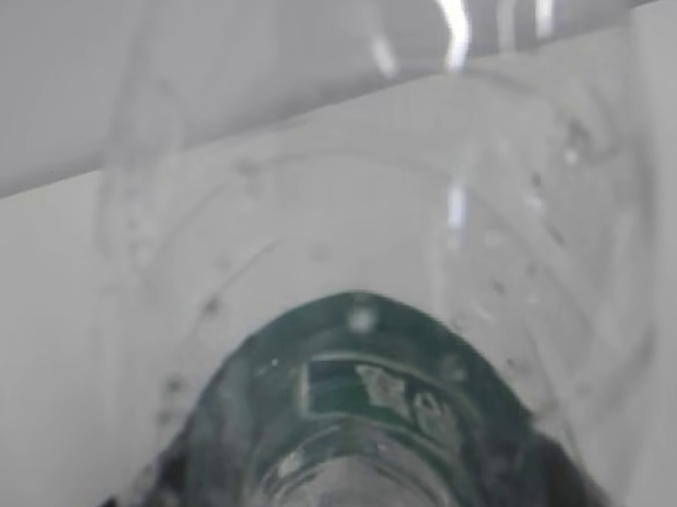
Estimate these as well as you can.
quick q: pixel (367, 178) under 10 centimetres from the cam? nope
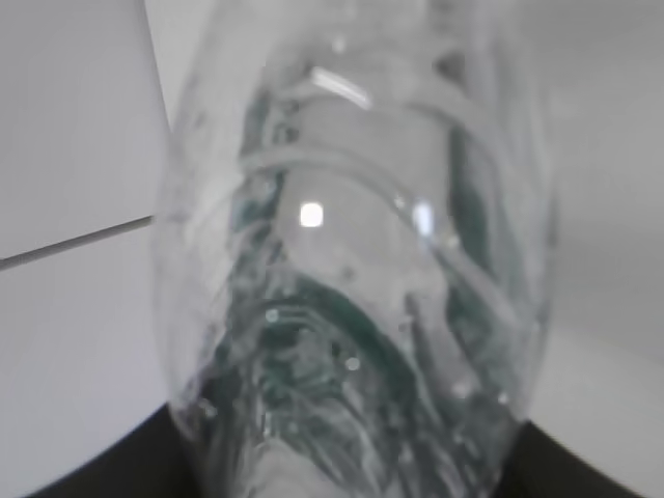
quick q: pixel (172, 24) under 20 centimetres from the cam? nope
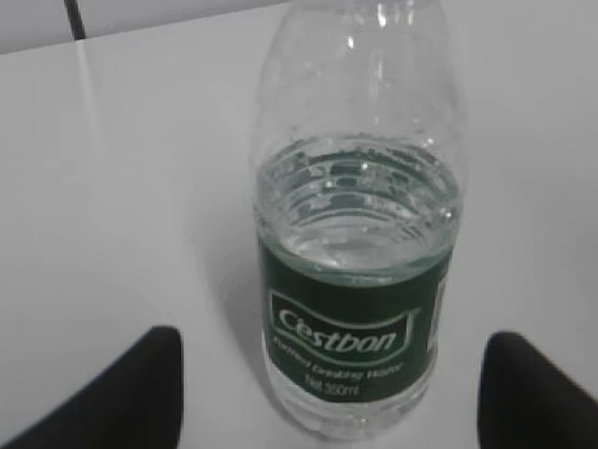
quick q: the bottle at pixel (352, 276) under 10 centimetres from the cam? nope
